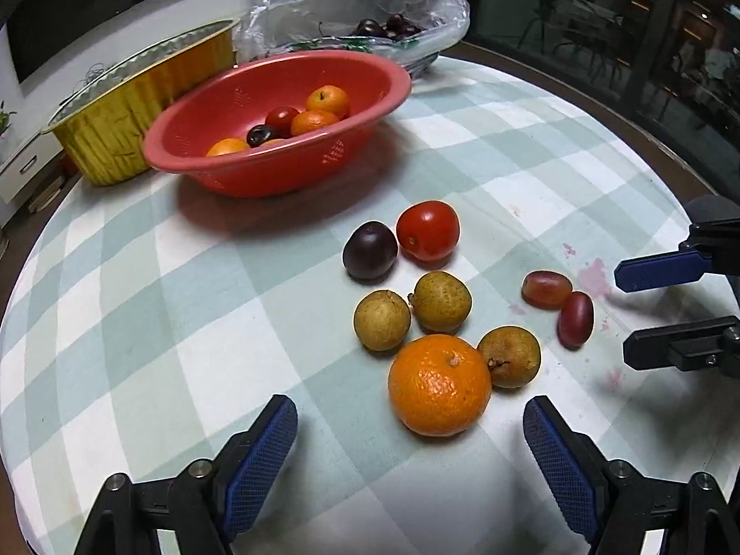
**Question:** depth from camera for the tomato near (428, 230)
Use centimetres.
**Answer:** 16.0

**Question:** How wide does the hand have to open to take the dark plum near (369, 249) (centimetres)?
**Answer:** 3.0

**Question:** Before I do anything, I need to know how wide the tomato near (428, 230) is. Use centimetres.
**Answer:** 3.3

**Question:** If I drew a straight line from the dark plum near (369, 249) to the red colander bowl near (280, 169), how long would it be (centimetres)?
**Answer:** 7.4

